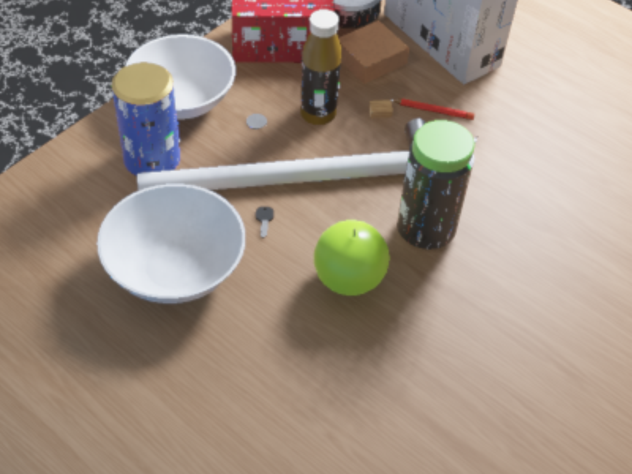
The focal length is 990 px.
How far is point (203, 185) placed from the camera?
1.12 m

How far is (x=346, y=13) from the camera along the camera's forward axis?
51.20 inches

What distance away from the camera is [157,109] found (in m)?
1.06

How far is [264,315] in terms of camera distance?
1026mm

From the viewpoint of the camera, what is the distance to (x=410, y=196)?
1041 millimetres

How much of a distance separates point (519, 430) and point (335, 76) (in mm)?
457

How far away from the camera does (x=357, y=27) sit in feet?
4.33

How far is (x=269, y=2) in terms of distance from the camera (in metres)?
1.24

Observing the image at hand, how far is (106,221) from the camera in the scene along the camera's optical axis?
103.4cm

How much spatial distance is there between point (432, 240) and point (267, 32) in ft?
1.17

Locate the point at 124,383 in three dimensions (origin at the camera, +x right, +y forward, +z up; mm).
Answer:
(-190, 966, -144)

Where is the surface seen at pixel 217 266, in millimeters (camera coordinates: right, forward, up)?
(-105, 1053, -31)
